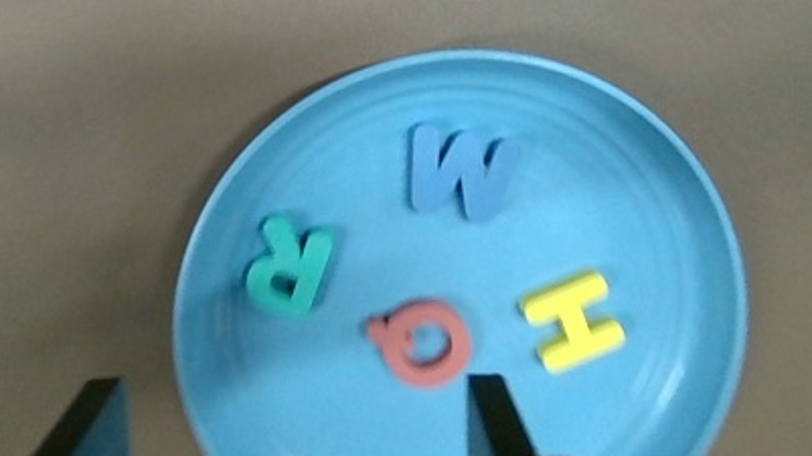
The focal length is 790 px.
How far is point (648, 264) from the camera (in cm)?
28.2
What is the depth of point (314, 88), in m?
0.280
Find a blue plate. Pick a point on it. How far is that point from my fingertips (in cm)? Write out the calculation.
Where the fingertips would meet: at (296, 402), depth ≈ 16.4 cm
Blue plate: at (618, 215), depth ≈ 28.0 cm
Ahead = object depth − fingertip depth = 28.0 − 16.4 = 11.6 cm
Right of the fingertips ≈ 10.8 cm
Down from the fingertips ≈ -2.4 cm
Distance = √(ahead² + right² + down²) = √(11.6² + 10.8² + (-2.4)²) = 16.0 cm
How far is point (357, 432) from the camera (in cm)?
29.2
